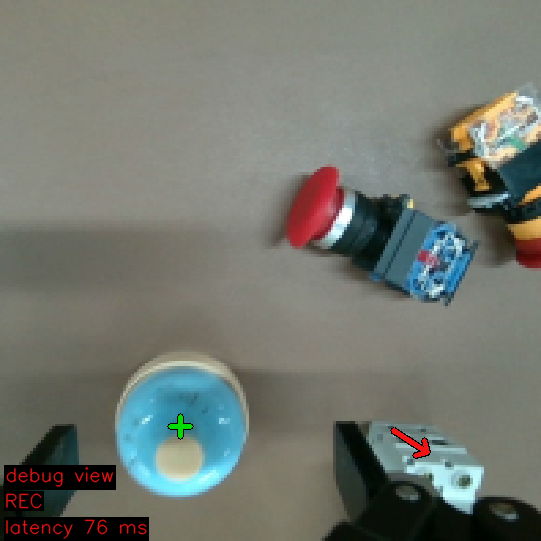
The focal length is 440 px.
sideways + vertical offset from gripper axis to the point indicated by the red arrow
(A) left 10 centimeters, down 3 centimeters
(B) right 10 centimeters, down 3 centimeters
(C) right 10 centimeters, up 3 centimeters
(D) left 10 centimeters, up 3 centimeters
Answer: (B) right 10 centimeters, down 3 centimeters
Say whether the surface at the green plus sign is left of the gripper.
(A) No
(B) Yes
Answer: (B) Yes
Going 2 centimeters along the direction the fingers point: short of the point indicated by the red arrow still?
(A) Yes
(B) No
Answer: (A) Yes
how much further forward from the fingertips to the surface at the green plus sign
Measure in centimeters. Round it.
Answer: 2 centimeters
